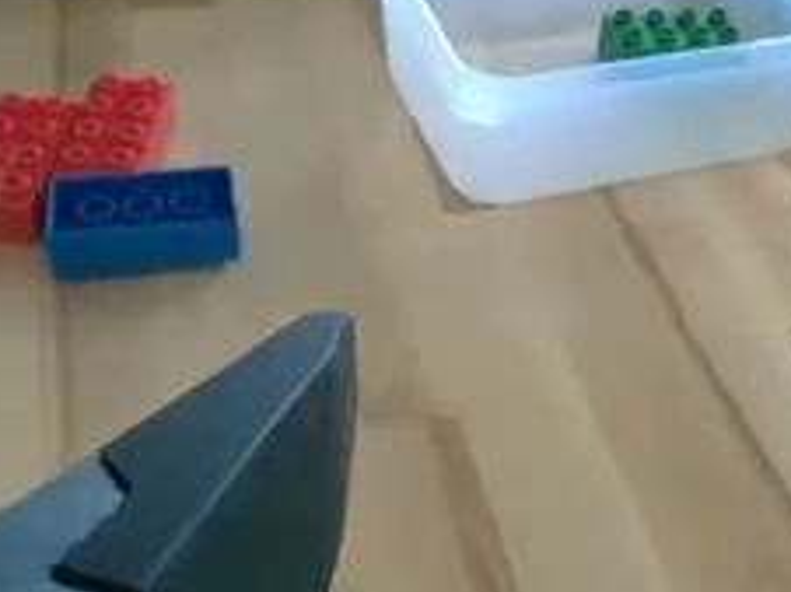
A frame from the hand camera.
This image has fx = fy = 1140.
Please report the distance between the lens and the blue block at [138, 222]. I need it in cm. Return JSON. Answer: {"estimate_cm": 39.2}
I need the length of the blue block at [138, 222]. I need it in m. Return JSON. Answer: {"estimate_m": 0.065}
